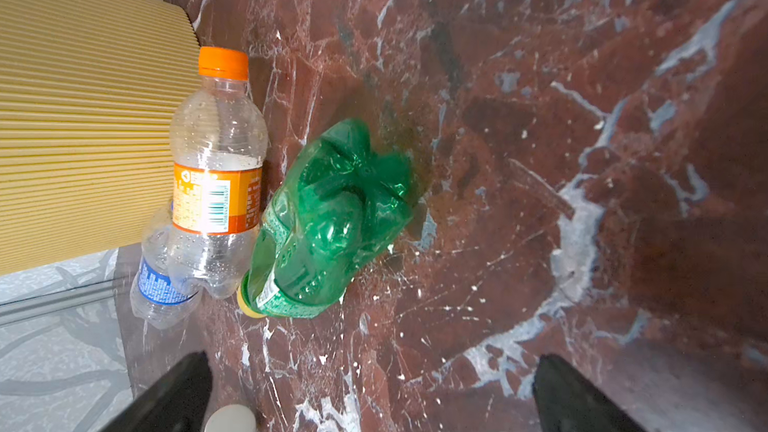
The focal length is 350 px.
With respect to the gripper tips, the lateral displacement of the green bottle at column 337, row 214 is 10 millimeters to the left.
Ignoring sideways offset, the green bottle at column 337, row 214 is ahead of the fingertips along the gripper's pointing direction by 49 millimeters.
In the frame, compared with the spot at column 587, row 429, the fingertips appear higher.
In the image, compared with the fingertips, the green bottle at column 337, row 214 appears higher.
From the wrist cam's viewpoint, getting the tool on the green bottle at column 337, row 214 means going up.
